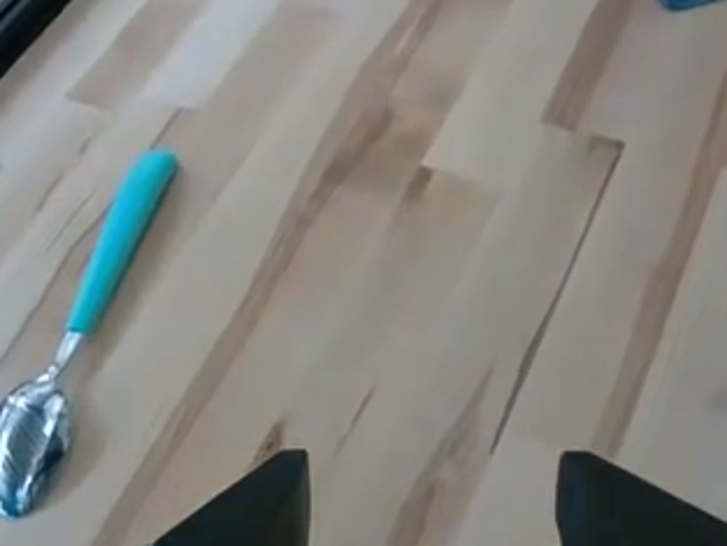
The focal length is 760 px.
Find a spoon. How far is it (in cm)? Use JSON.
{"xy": [26, 447], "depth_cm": 31.5}
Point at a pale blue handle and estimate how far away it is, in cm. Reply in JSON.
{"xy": [135, 203], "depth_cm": 36.7}
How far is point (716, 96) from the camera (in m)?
0.36
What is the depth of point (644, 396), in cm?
29.2
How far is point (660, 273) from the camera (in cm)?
31.6
